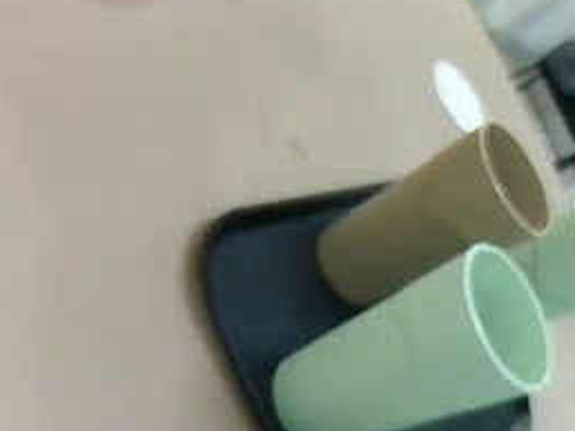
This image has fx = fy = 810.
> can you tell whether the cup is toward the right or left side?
Right
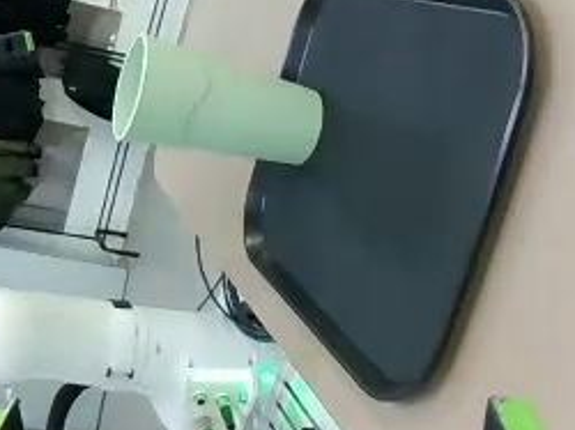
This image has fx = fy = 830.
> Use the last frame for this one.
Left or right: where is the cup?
Left
